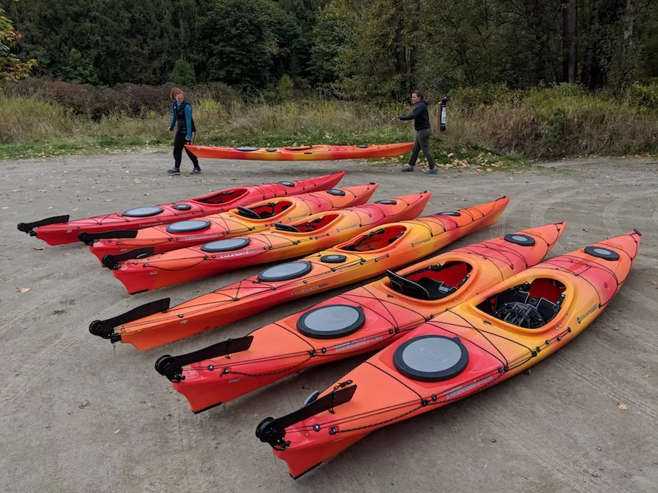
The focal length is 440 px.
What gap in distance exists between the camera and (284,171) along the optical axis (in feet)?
34.5

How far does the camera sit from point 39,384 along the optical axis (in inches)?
129

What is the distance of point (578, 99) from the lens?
12.5 metres

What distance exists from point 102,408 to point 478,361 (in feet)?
8.50

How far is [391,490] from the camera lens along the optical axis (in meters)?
2.37

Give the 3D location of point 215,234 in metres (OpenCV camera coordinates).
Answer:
(-1.43, -0.15, 5.53)

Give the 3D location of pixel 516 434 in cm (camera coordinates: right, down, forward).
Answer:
(116, 117, 272)

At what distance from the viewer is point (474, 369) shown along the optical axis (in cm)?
291

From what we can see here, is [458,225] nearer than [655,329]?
No

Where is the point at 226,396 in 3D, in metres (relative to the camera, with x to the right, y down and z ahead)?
(-0.67, 0.99, 2.90)

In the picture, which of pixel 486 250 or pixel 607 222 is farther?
pixel 607 222

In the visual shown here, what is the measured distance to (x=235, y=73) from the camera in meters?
37.1

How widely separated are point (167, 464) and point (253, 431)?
0.52m

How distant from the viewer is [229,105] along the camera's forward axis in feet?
59.0

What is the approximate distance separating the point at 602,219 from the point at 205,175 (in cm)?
766

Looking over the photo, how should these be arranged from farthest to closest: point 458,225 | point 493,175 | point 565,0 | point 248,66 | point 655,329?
point 248,66, point 565,0, point 493,175, point 458,225, point 655,329

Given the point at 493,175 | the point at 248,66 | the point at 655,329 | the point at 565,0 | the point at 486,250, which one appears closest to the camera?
the point at 655,329

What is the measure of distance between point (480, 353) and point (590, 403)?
777 millimetres

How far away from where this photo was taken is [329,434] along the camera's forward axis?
7.64 ft

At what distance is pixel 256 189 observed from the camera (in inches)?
272

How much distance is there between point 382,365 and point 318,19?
1685 inches

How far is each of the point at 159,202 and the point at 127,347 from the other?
4492 millimetres

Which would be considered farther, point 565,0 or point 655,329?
point 565,0
